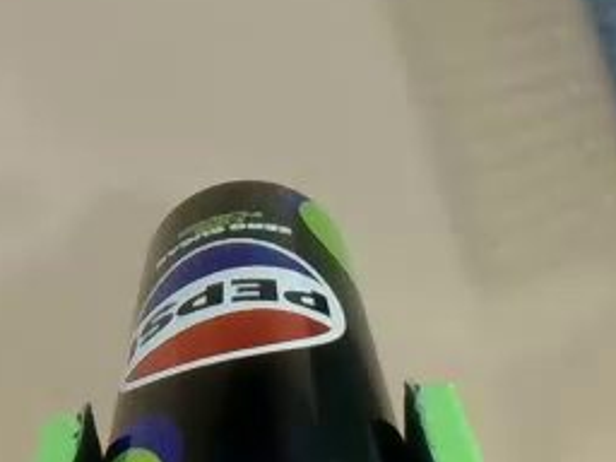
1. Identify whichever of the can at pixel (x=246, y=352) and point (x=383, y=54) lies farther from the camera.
My answer is point (x=383, y=54).
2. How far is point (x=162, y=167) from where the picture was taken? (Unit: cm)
It's 39.2cm away.
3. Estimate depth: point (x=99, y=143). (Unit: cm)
About 38.1cm.
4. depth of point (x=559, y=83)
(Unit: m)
Close to 0.494m.
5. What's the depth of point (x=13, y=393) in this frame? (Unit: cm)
Somewhere near 35.7cm.
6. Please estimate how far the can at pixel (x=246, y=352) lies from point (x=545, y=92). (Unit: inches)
Looks like 15.5in.
